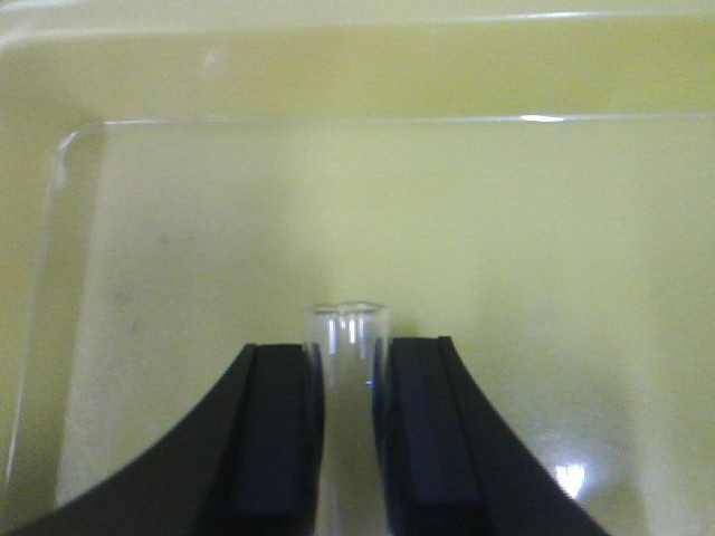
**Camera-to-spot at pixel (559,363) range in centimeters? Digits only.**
15

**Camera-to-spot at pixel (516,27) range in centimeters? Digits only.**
13

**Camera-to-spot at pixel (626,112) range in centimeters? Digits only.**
16

